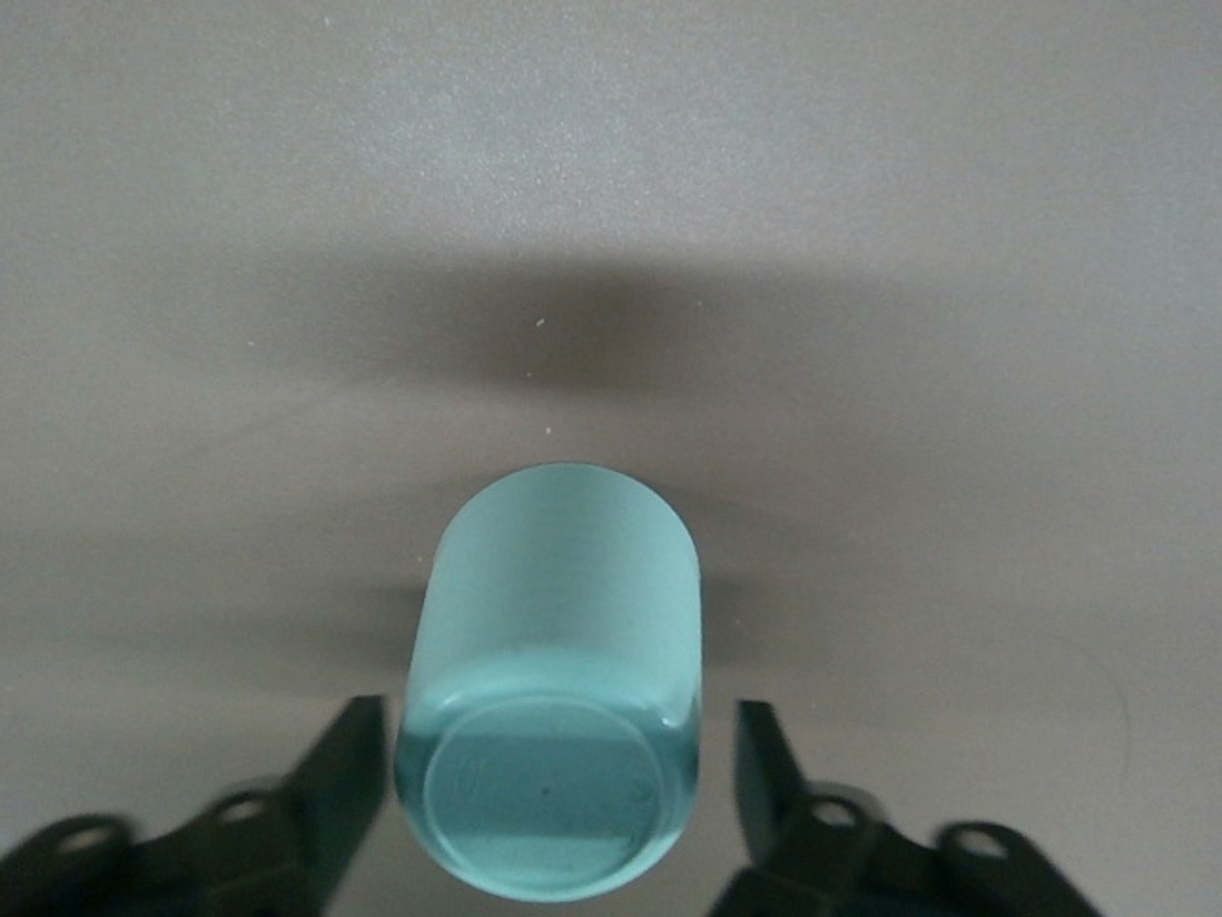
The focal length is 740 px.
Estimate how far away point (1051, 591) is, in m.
0.208
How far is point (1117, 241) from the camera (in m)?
0.181
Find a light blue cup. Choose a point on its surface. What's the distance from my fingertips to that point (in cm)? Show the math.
Where the fingertips would meet: pixel (567, 730), depth ≈ 16.4 cm
Light blue cup: pixel (545, 755), depth ≈ 13.1 cm
Ahead = object depth − fingertip depth = 13.1 − 16.4 = -3.3 cm
Right of the fingertips ≈ -0.2 cm
Down from the fingertips ≈ -0.8 cm
Straight-line distance = √(ahead² + right² + down²) = √((-3.3)² + (-0.2)² + (-0.8)²) = 3.4 cm
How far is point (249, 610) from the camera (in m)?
0.206
